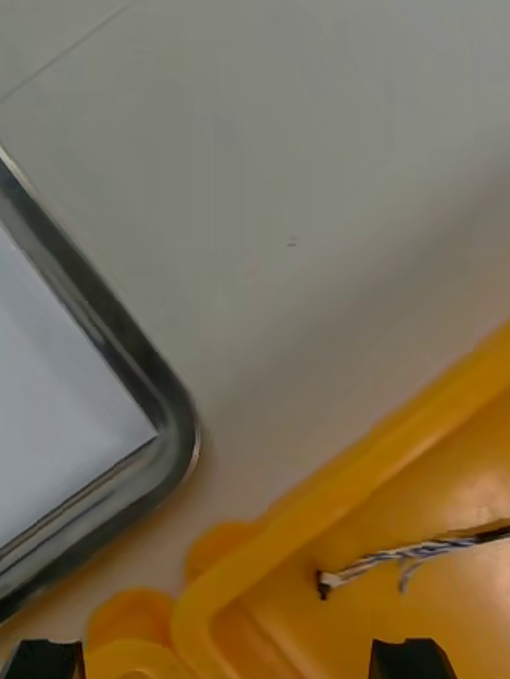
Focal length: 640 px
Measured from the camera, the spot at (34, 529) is 31 centimeters away.
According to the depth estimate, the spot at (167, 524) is 32 centimeters from the camera.
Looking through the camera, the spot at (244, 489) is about 32 centimeters away.
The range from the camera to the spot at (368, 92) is 32 centimeters.
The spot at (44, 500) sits 31 centimeters from the camera.
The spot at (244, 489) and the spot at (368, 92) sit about 21 centimeters from each other.
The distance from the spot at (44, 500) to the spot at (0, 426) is 4 centimeters.
